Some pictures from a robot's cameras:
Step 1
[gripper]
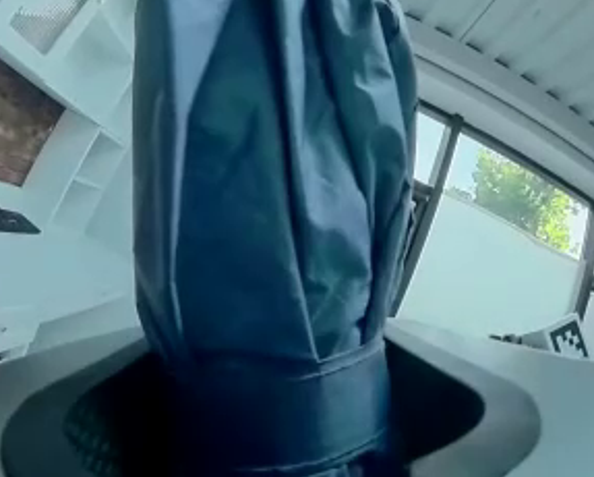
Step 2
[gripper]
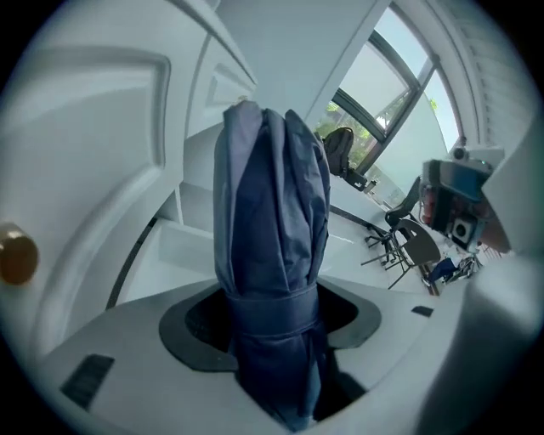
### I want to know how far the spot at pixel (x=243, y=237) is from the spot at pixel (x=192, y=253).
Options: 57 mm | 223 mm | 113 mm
223 mm

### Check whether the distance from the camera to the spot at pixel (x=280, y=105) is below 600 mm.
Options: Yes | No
No

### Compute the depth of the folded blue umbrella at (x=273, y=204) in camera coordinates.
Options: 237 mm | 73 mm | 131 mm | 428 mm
73 mm

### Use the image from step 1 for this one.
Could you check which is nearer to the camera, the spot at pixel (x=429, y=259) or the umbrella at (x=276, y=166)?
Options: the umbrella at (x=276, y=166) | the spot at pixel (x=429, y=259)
the umbrella at (x=276, y=166)

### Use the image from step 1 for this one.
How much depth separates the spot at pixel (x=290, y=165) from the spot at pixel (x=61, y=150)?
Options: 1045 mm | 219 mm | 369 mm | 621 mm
1045 mm

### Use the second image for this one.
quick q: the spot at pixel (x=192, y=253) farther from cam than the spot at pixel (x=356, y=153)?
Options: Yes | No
No

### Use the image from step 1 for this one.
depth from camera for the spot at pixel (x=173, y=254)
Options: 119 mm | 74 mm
74 mm

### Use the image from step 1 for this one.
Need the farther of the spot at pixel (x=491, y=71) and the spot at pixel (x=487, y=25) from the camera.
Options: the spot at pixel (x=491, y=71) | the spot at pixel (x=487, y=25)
the spot at pixel (x=491, y=71)

